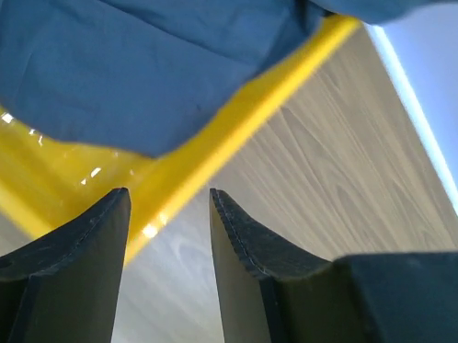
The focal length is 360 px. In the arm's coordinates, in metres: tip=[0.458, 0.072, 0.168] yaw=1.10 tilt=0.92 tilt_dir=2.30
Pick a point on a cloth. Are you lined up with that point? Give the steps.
Cloth: at (109, 40)
Spot straight below the gripper: (94, 169)
Error right in the picture ≈ 0.007 m
Error up in the picture ≈ 0.096 m
Picture right, in the arm's axes = (cos(yaw), sin(yaw)) = (cos(1.10), sin(1.10)) = (0.454, 0.891)
Picture up, in the arm's axes = (-sin(yaw), cos(yaw)) = (-0.891, 0.454)
Move = error right · picture right + error up · picture up = 0.007 · (0.454, 0.891) + 0.096 · (-0.891, 0.454) = (-0.082, 0.050) m
Goal = tip + move = (0.458, 0.072) + (-0.082, 0.050) = (0.376, 0.122) m
Length of the move = √((-0.082)² + 0.050²) = 0.096 m
Lined up (within 0.02 m)? 0.096 ≥ 0.02, so no
